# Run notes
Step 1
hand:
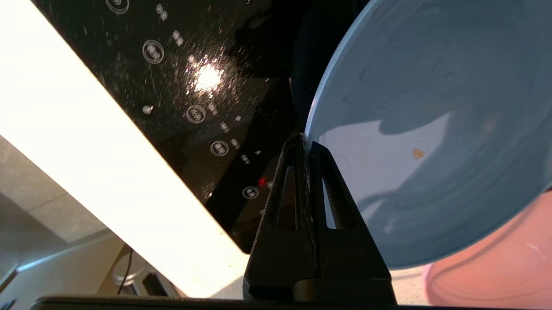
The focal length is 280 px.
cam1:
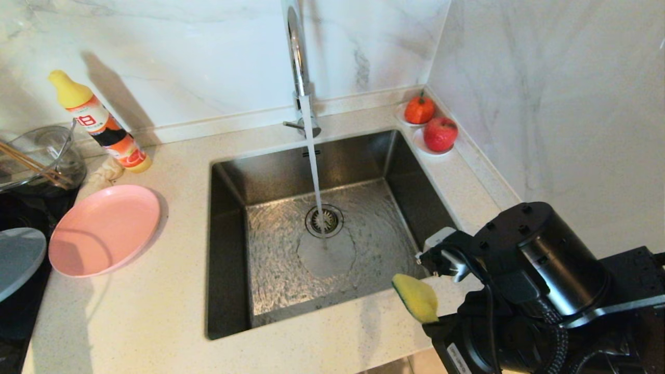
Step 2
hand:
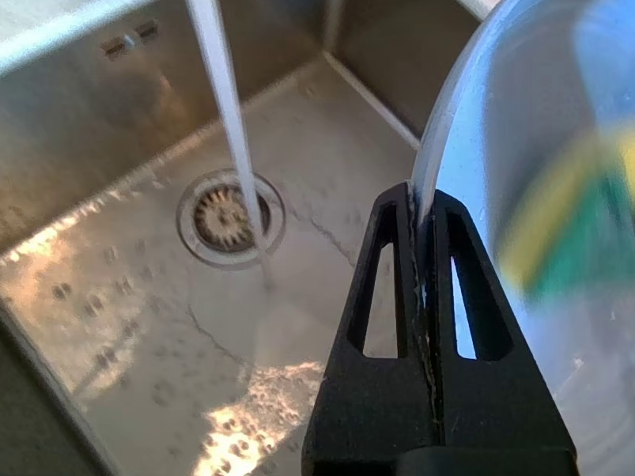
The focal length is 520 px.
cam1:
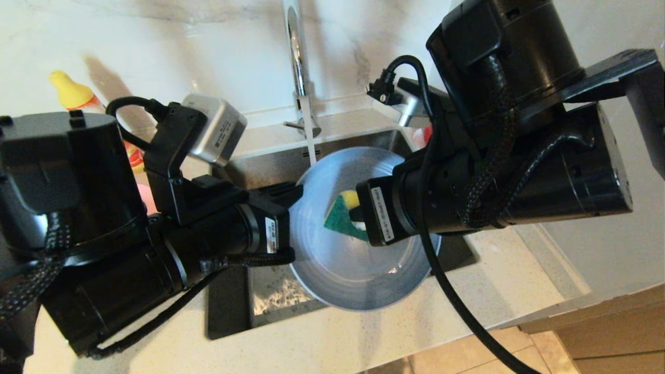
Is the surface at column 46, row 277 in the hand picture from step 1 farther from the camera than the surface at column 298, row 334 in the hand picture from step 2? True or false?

True

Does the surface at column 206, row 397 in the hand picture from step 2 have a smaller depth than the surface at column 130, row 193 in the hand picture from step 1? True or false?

False

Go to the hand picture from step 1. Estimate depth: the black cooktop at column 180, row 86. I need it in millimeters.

About 180 millimetres

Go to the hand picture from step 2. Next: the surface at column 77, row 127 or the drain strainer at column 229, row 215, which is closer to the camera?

The surface at column 77, row 127

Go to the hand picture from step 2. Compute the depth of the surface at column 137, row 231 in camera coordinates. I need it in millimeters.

About 578 millimetres

